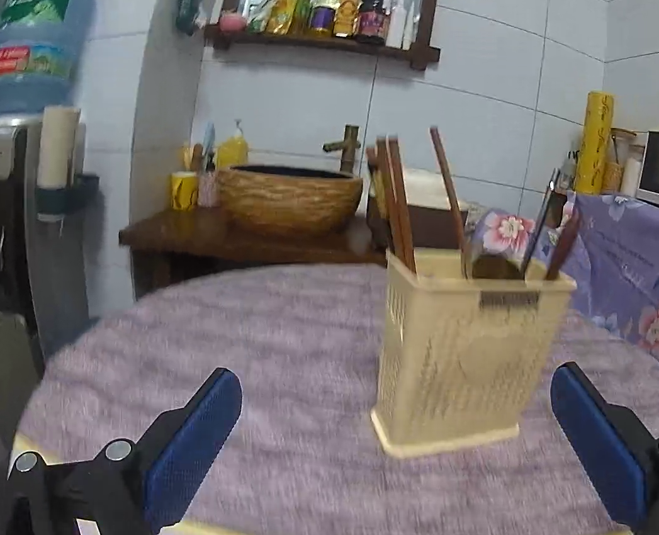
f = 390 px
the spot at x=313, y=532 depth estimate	0.21 m
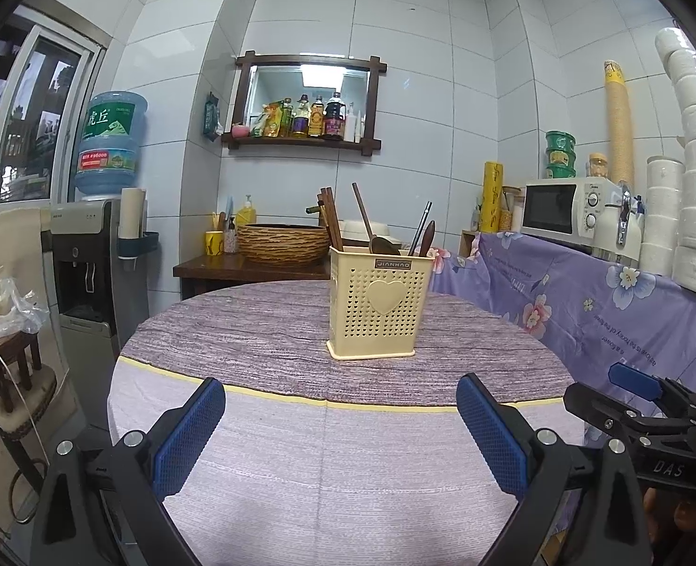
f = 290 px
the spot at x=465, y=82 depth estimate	1.25 m
